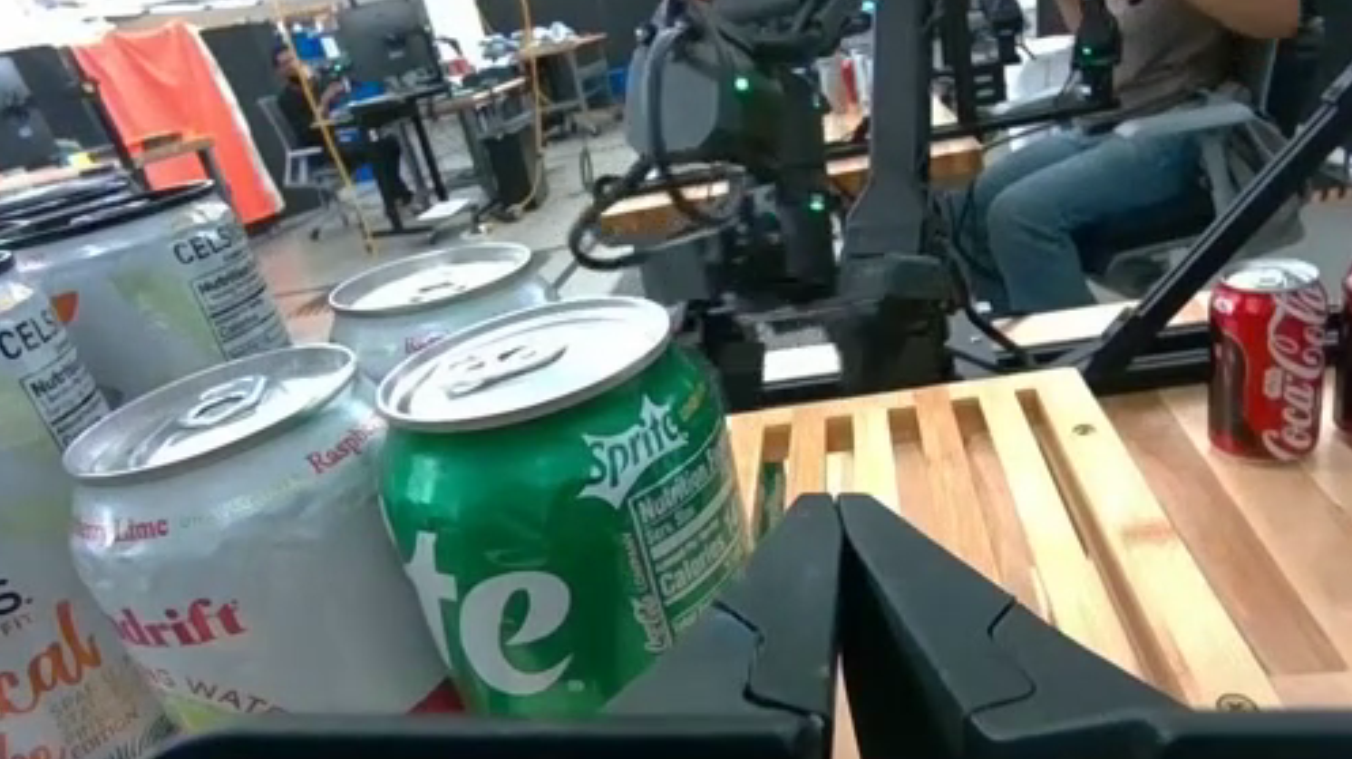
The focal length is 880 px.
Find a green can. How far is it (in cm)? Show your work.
Position in the image: (564, 510)
Edges: (407, 566), (728, 446)
Apparent size = √((728 - 407)² + (566 - 446)²) = 343 px
Physical size ≈ 5.9 cm
Distance from the camera = focal length · physical size / apparent size = 880 · 5.9 / 343 = 15.1 cm
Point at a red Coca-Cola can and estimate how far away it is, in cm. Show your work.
Position in the image: (1271, 297)
Edges: (1265, 458), (1270, 259)
Apparent size = √((1270 - 1265)² + (458 - 259)²) = 199 px
Physical size ≈ 12.7 cm
Distance from the camera = focal length · physical size / apparent size = 880 · 12.7 / 199 = 56.2 cm
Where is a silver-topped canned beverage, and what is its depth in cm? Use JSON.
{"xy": [417, 297], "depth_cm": 22.3}
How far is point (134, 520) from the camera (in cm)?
15.5
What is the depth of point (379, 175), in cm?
520.9
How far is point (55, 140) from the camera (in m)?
3.642
